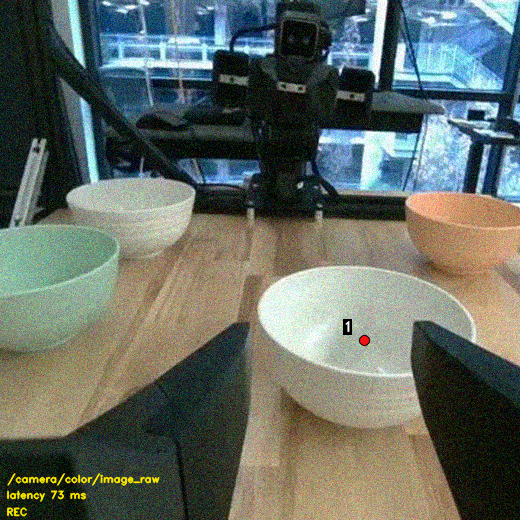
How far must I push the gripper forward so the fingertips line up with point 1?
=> 243 millimetres
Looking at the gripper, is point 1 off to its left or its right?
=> right
